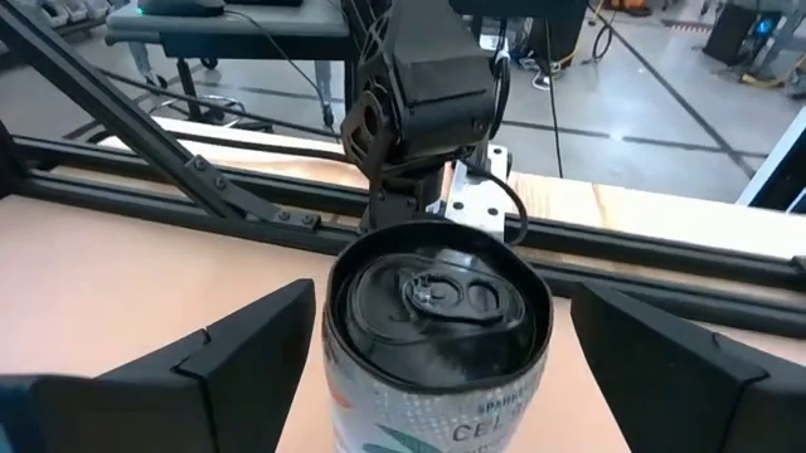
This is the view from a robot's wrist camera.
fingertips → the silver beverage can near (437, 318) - 10 mm.
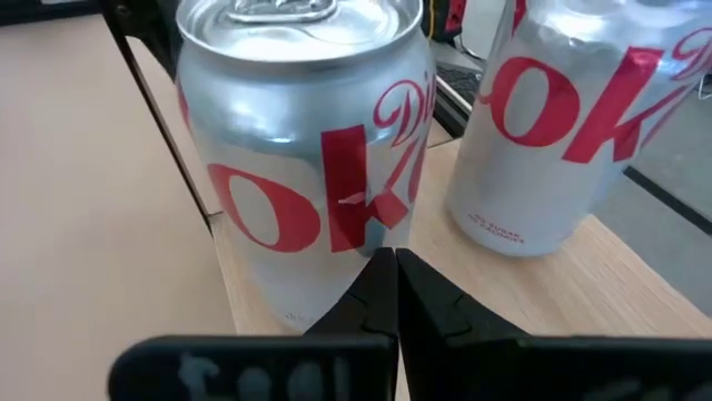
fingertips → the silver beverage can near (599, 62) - 81 mm.
